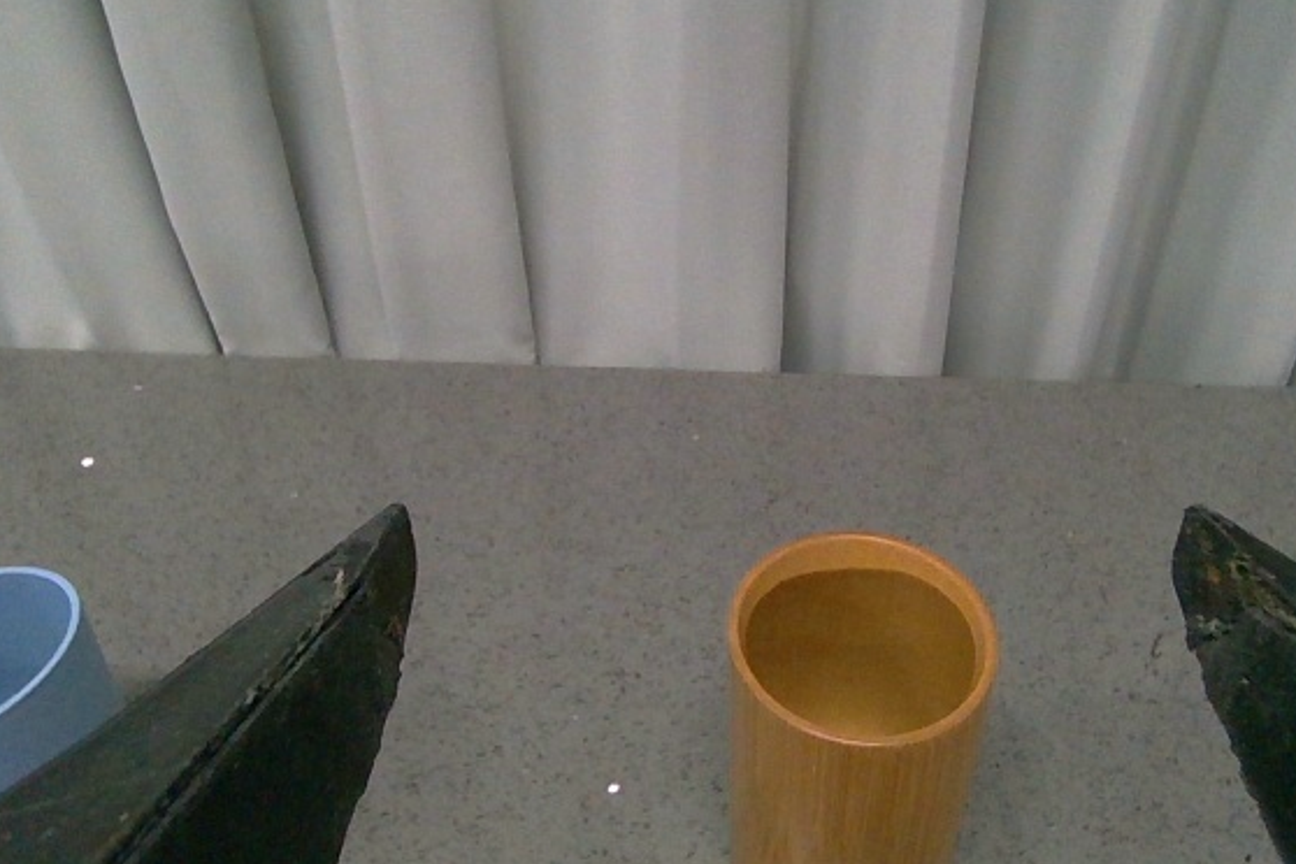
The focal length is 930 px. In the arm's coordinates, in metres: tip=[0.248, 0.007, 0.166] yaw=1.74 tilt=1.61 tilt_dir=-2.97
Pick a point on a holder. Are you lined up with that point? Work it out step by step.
Holder: at (860, 711)
Spot straight below the gripper: below the picture
Gap right in the picture: about 0.043 m
Gap up in the picture: about 0.157 m
Picture right, in the arm's axes = (cos(yaw), sin(yaw)) = (cos(1.74), sin(1.74)) = (-0.168, 0.986)
Picture up, in the arm's axes = (-sin(yaw), cos(yaw)) = (-0.986, -0.168)
Move = gap right * picture right + gap up * picture up = 0.043 * (-0.168, 0.986) + 0.157 * (-0.986, -0.168) = (-0.162, 0.016) m
New position = tip + move = (0.248, 0.007) + (-0.162, 0.016) = (0.086, 0.023) m
Distance to move = sqrt((-0.162)^2 + 0.016^2) = 0.163 m
Lined up (within 0.02 m)? 0.163 >= 0.02, so no
